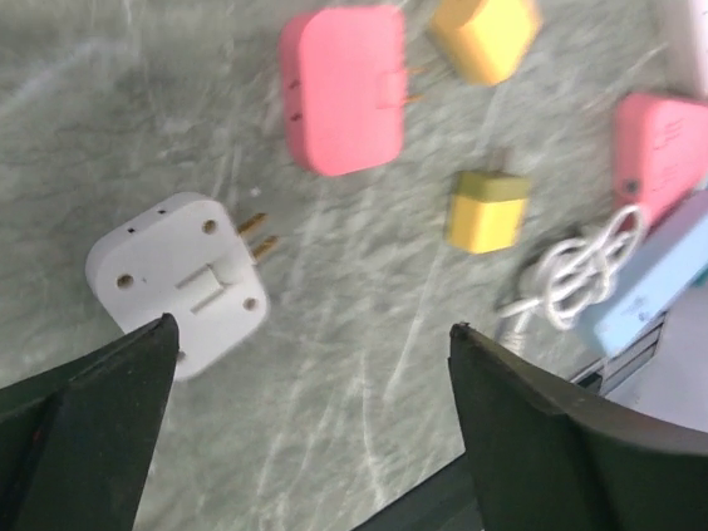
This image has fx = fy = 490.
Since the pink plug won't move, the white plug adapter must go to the right in the image to meet it.
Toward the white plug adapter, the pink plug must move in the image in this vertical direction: down.
